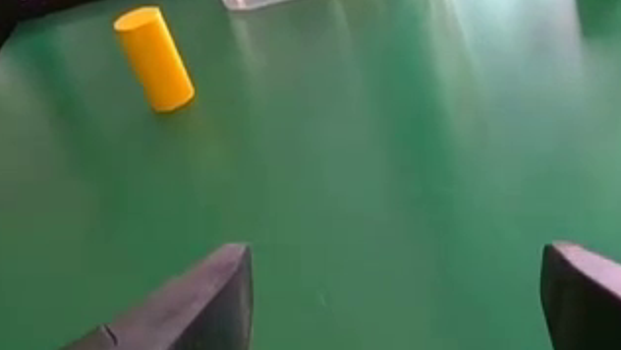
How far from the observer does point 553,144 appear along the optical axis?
30.9 centimetres

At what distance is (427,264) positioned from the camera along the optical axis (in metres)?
0.271

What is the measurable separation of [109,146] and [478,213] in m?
0.246

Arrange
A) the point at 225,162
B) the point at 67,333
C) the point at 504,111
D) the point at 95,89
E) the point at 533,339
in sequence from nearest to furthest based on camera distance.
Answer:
the point at 533,339, the point at 67,333, the point at 504,111, the point at 225,162, the point at 95,89

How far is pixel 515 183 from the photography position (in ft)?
0.964

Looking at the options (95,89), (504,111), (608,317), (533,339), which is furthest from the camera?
(95,89)

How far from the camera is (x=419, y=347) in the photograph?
241 millimetres

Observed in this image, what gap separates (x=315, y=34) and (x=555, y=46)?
0.564ft

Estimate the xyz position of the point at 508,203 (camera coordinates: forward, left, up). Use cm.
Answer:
(28.6, -8.9, -1.3)

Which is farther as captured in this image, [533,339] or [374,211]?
[374,211]

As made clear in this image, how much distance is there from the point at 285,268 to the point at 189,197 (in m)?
0.086

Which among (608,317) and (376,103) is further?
(376,103)

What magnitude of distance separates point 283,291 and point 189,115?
0.181 meters

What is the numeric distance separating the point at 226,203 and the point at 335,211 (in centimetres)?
6.2

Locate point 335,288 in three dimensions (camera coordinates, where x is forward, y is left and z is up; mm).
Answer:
(275, -11, -48)

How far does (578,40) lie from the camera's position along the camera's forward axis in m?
0.374

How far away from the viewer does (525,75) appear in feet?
1.183

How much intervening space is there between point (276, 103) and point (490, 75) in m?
0.132

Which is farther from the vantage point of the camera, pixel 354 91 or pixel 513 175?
pixel 354 91

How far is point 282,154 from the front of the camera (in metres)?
0.362

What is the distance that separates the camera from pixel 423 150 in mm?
332

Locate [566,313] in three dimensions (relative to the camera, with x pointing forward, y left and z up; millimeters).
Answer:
(94, -38, -21)

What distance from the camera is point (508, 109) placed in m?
0.340
